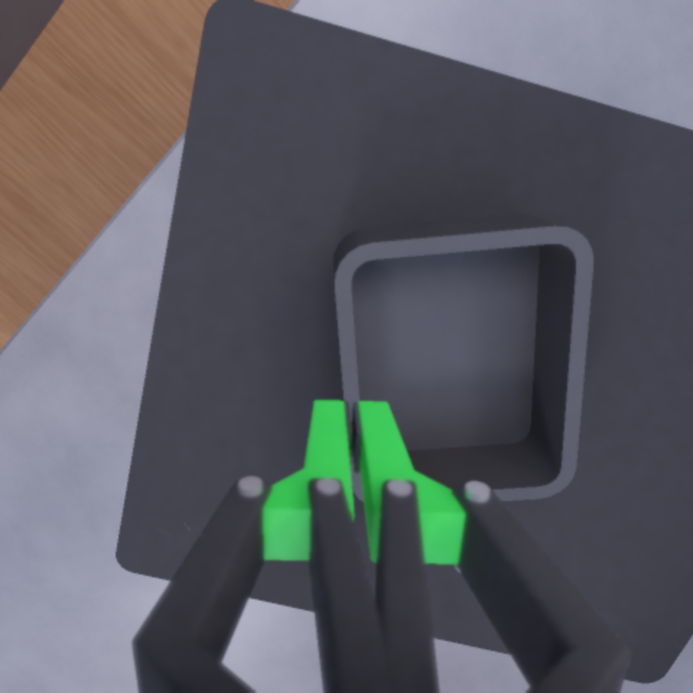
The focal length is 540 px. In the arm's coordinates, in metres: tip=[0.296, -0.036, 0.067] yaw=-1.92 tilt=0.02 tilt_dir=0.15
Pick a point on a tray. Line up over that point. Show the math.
Tray: pixel (471, 345)
Going straight down, the gripper lands at: (340, 322)
Error right in the picture ≈ 0.068 m
Error up in the picture ≈ -0.023 m
Picture right, in the arm's axes = (cos(yaw), sin(yaw)) = (cos(-1.92), sin(-1.92)) = (-0.342, -0.940)
Picture up, in the arm's axes = (-sin(yaw), cos(yaw)) = (0.940, -0.342)
Move = error right × picture right + error up × picture up = 0.068 × (-0.342, -0.940) + (-0.023) × (0.940, -0.342) = (-0.045, -0.056) m
Target = tip + move = (0.296, -0.036) + (-0.045, -0.056) = (0.251, -0.092) m
Distance to move = √((-0.045)² + (-0.056)²) = 0.072 m
Already lined up (within 0.02 m)? 0.072 ≥ 0.02, so no
